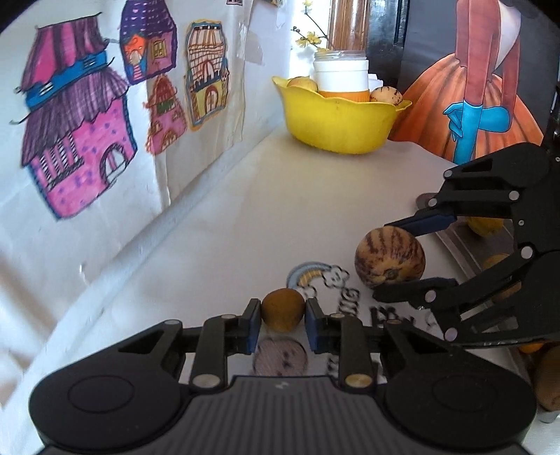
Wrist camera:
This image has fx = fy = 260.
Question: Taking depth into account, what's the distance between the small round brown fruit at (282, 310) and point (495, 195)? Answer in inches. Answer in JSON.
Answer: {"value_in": 5.9}

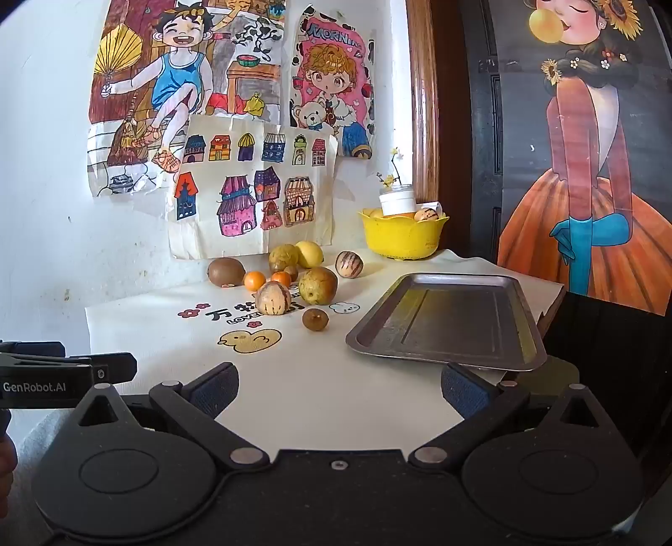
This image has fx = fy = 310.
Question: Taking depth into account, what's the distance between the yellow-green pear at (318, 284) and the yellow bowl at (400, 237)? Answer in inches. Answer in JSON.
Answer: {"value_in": 11.5}

